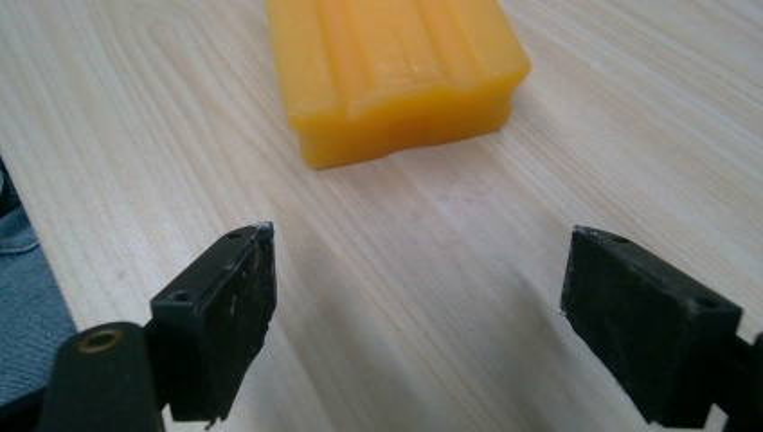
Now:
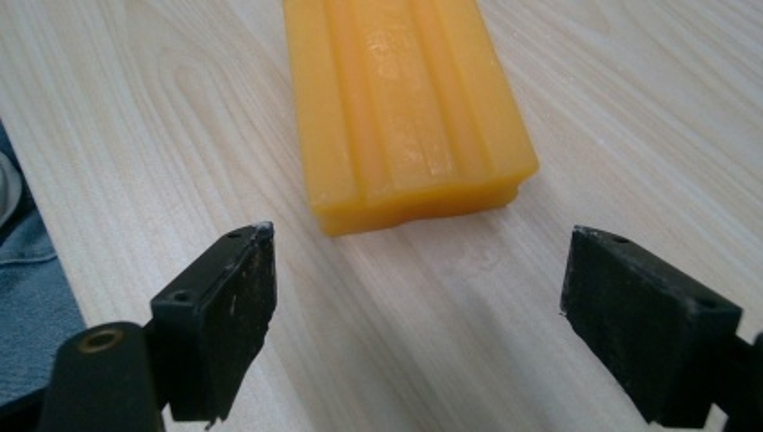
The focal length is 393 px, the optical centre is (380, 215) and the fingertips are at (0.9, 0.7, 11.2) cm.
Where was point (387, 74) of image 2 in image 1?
out of view
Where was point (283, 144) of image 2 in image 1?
[262, 86]
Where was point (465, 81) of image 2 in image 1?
out of view
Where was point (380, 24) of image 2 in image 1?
out of view
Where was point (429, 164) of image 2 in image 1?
[412, 66]
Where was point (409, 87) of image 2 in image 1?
out of view
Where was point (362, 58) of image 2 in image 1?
out of view
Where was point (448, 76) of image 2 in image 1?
out of view
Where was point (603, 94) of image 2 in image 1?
[593, 19]
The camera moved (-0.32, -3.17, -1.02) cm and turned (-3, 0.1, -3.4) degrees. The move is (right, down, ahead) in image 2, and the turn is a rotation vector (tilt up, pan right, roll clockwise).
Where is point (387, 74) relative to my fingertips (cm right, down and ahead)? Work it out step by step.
Same point in image 1: out of view, so can't triangulate
Depth ≈ 13.3 cm
Right of the camera = (x - centre x) × depth / focal length = (387 - 380) × 13.3 / 393 = 0.2 cm
Down from the camera = (y - centre y) × depth / focal length = (74 - 215) × 13.3 / 393 = -4.8 cm
From the fingertips = (right, down, depth) - fingertips = (0.2, -4.8, 13.3) - (0.9, 0.7, 11.2) = (-0.7, -5.5, 2.1) cm
Between the fingers? no
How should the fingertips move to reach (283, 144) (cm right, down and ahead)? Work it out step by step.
Same point in image 1: (262, 86)
Lens distortion: small
Corrected for the turn = (262, 86) rotated by (3, -0.1, 3.4) degrees = (268, 56)
Shift in y = 56 - 144 = -88 px
Pixels from centre = 56 - 215 = -159 px
Depth = (focal length × move down - pixels from centre × move ahead) / shift = (393 × (-3.17) - (-159) × (-1.02)) / (-88) = (-1245.81 - 162.18) / (-88) = -1407.99 / (-88) = 16.0 cm
Right of the camera = (x - centre x) × depth / focal length = (283 - 380) × 16.0 / 393 = -3.9 cm
Down from the camera = (y - centre y) × depth / focal length = (144 - 215) × 16.0 / 393 = -2.9 cm
From the fingertips = (right, down, depth) - fingertips = (-3.9, -2.9, 16.0) - (0.9, 0.7, 11.2) = (-4.8, -3.6, 4.8) cm
Between the fingers? no
